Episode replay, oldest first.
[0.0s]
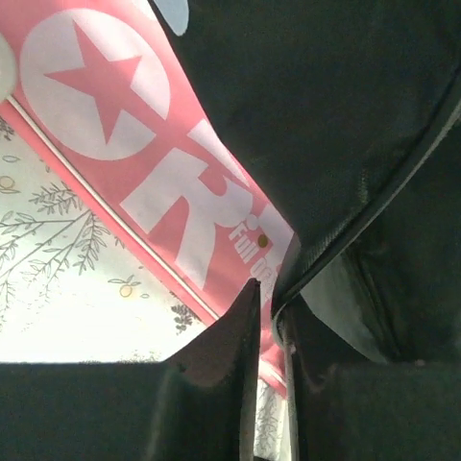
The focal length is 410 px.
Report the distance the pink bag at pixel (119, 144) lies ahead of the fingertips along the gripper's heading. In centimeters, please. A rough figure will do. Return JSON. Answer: {"value_cm": 14}
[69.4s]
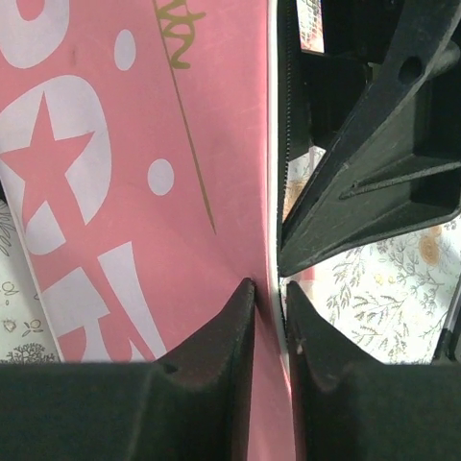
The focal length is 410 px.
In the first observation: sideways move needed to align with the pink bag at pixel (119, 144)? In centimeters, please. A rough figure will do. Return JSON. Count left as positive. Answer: {"left_cm": 10}
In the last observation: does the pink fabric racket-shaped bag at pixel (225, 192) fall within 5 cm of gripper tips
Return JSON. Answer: {"value": true}
